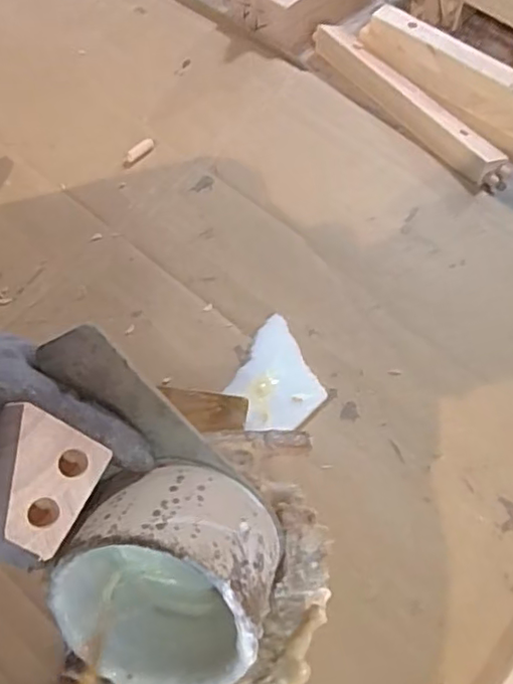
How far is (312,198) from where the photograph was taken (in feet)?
1.860

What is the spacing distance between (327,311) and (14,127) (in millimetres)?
382

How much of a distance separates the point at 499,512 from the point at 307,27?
529 millimetres

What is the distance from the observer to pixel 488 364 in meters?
0.490

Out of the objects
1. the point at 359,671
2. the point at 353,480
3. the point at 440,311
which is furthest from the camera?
the point at 440,311

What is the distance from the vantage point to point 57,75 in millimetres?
665

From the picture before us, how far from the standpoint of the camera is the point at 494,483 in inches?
17.64

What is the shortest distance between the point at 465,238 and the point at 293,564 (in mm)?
375

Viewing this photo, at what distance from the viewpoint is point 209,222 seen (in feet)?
1.835

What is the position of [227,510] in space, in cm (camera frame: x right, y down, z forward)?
(-1.1, 6.7, 24.1)

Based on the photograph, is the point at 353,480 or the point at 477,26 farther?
the point at 477,26

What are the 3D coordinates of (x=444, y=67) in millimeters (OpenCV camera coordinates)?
(190, -277, 612)

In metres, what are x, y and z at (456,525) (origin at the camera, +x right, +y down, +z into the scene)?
(0.144, 0.132, 0.433)

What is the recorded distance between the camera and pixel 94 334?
238 mm

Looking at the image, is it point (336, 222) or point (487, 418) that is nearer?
point (487, 418)

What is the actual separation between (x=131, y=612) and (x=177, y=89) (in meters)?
0.535

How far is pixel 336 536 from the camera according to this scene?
1.393ft

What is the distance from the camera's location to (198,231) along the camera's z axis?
55.4 centimetres

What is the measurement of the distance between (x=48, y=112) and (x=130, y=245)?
20.7 centimetres

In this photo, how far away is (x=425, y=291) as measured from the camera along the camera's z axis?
523mm

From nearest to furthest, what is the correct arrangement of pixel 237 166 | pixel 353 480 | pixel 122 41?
pixel 353 480
pixel 237 166
pixel 122 41

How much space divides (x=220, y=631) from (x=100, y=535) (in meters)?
0.080

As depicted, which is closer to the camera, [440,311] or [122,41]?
[440,311]
